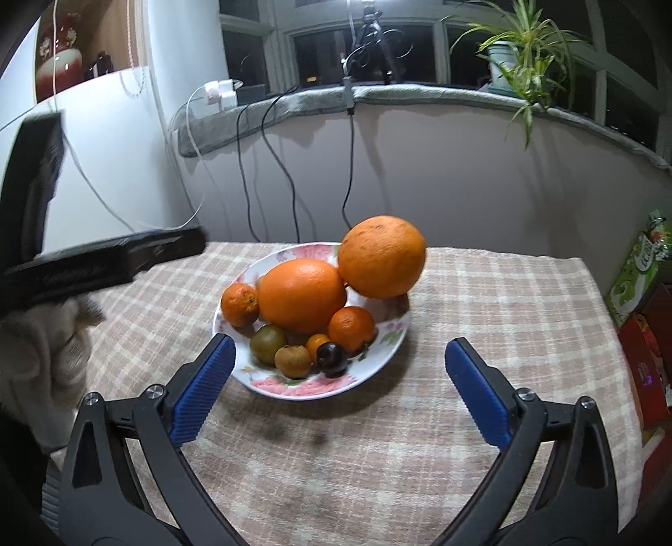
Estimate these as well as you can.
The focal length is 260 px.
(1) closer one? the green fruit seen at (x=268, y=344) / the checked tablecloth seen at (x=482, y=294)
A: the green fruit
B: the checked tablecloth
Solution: A
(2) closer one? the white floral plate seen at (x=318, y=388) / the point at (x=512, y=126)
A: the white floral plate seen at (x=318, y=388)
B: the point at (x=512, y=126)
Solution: A
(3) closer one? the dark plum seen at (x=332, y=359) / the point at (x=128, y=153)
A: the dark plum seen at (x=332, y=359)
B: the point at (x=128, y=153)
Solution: A
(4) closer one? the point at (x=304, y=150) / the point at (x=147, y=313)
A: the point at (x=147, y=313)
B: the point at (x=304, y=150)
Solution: A
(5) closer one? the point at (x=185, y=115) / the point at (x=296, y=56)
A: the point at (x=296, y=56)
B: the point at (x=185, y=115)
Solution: B
